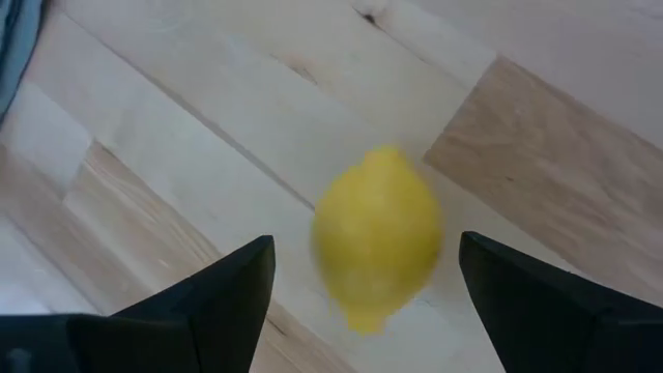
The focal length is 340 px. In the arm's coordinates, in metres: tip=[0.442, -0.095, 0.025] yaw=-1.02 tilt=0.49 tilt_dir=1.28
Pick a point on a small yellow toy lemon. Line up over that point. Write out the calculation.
Small yellow toy lemon: pixel (378, 237)
Spot straight below the gripper: (366, 248)
Error right in the image ~ 0.003 m
Error up in the image ~ 0.004 m
Image right, in the arm's axes = (cos(yaw), sin(yaw)) = (cos(-1.02), sin(-1.02)) = (0.523, -0.852)
Image up, in the arm's axes = (-sin(yaw), cos(yaw)) = (0.852, 0.523)
Move = error right * image right + error up * image up = 0.003 * (0.523, -0.852) + 0.004 * (0.852, 0.523) = (0.005, 0.000) m
Goal = tip + move = (0.442, -0.095) + (0.005, 0.000) = (0.447, -0.095) m
Length of the move = sqrt(0.005**2 + 0.000**2) = 0.005 m
Already lined up (within 0.02 m)? 0.005 < 0.02, so yes
